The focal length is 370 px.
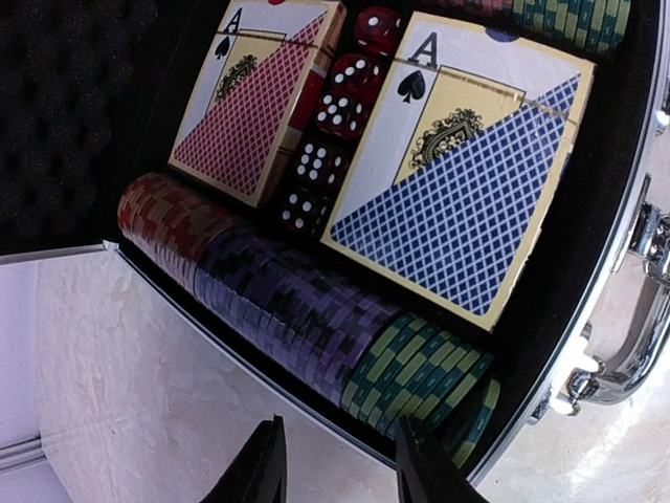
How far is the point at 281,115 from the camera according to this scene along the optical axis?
0.135m

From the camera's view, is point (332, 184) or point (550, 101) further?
point (332, 184)

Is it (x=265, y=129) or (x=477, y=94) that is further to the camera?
(x=265, y=129)

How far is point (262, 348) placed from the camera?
0.121 m

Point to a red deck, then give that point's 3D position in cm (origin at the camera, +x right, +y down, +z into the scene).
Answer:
(250, 100), at (-3.5, -6.3, 14.1)

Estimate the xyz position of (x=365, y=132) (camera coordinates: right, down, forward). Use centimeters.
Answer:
(1.0, -4.0, 11.9)

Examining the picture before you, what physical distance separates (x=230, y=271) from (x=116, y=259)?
169mm

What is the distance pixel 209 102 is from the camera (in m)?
0.152

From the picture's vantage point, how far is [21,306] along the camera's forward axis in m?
0.358

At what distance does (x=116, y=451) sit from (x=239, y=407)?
7.70 inches

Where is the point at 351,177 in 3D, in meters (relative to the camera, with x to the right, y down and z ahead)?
(0.005, -0.025, 0.122)

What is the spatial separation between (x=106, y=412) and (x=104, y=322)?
0.090 metres

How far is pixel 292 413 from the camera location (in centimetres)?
16.7

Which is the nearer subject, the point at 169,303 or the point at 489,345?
the point at 489,345

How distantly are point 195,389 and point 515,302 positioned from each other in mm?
182

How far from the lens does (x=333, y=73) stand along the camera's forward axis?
0.424 feet

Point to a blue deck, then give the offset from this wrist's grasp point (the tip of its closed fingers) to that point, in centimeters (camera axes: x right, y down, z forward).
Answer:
[461,178], offset (3.6, -7.3, 1.0)

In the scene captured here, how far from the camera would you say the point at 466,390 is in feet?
0.301

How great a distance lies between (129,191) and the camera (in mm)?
157
